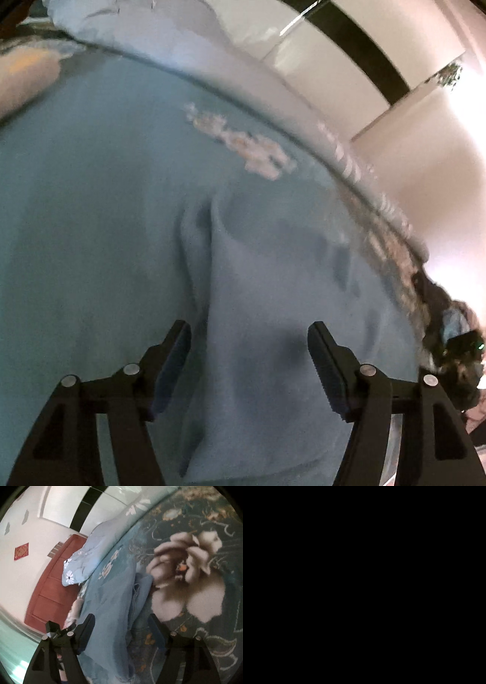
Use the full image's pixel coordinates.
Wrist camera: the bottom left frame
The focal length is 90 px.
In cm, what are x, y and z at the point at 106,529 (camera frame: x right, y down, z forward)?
(-20.2, -82.9, 104.4)

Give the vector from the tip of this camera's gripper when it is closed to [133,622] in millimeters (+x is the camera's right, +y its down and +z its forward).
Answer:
(19, 17, 21)

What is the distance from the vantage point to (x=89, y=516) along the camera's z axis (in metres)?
1.307

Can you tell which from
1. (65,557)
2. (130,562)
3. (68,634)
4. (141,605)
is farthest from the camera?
(65,557)

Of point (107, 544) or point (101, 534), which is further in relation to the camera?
point (101, 534)

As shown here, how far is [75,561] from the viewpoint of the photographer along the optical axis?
3.072 feet

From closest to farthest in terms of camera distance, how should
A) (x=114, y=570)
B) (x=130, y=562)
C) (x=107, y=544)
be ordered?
(x=130, y=562)
(x=114, y=570)
(x=107, y=544)

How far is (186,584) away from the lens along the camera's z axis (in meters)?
0.096

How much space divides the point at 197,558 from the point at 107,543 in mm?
555

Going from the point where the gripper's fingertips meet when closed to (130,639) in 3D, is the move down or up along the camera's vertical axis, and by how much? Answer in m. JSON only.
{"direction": "down", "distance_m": 0.043}

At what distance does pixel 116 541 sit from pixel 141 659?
563 millimetres

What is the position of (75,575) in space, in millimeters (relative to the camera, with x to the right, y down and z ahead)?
(-478, -166, 887)

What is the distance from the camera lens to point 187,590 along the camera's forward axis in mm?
93

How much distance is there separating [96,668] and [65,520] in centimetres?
238.2

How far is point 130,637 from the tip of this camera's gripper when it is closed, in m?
0.042

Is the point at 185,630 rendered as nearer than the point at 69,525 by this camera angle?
Yes

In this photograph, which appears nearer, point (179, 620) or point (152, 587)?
point (179, 620)

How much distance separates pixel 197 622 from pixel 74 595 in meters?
1.232

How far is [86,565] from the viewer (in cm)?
82.9

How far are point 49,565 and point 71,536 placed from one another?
81.1 cm

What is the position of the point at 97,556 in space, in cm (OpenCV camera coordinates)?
(-18.1, -25.8, 65.1)

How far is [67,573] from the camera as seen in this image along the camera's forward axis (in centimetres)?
92.8

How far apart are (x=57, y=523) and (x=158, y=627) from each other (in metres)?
2.542

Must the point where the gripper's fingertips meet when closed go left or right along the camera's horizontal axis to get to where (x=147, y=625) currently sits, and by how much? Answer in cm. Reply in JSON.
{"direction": "right", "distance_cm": 3.7}

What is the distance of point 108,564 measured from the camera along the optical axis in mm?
474

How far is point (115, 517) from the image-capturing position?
1.208 metres

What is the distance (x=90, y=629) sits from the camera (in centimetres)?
9.3
